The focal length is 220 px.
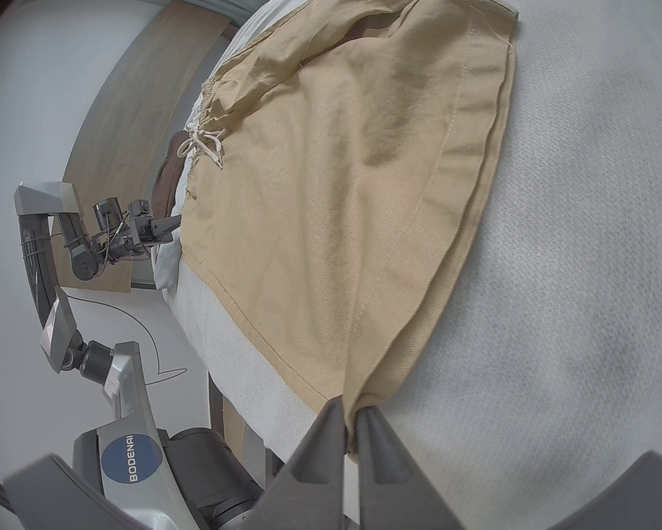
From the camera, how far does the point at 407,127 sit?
98 millimetres

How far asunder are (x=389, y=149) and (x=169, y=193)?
570 millimetres

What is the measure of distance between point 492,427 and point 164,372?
1432 millimetres

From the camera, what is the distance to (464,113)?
7.6cm

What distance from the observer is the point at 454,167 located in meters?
0.07

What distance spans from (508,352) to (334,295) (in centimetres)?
8.3

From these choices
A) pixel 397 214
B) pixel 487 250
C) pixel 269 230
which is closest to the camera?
pixel 487 250

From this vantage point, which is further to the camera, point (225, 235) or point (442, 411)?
point (225, 235)

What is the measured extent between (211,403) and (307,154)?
1534 mm

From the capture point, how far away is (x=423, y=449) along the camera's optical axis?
7.2 cm

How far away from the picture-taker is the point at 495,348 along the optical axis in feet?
0.20

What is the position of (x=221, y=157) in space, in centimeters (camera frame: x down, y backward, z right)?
(-15.8, -28.9, -16.2)

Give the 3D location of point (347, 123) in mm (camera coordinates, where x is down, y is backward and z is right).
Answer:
(-88, -124, 9)

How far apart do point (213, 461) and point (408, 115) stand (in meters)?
0.42

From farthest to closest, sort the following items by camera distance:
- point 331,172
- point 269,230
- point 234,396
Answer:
point 234,396
point 269,230
point 331,172

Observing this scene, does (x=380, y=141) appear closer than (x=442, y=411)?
No

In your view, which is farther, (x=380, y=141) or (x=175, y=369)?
(x=175, y=369)

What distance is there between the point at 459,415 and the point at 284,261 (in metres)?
0.13

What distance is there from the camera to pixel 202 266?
267 mm

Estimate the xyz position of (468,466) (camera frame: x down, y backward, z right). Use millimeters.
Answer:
(84, -58, 57)

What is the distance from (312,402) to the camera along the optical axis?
11.3 cm

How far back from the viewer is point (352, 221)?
11.4 centimetres

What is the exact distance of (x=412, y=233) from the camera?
83mm
